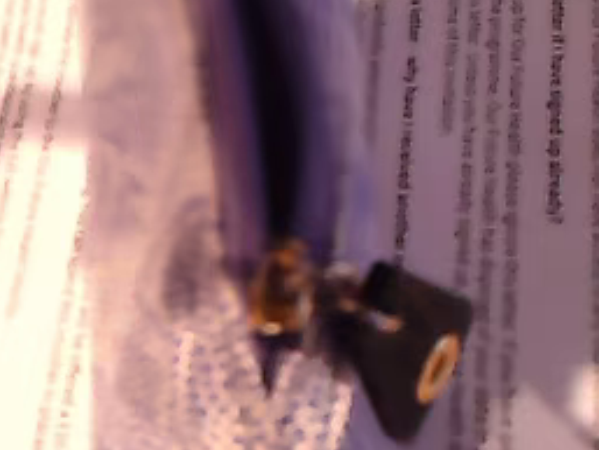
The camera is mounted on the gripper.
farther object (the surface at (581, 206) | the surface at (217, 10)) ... The surface at (581, 206)
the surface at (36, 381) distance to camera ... 22.1 cm
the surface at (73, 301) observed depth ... 22.6 cm
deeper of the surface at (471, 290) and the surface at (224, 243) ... The surface at (471, 290)
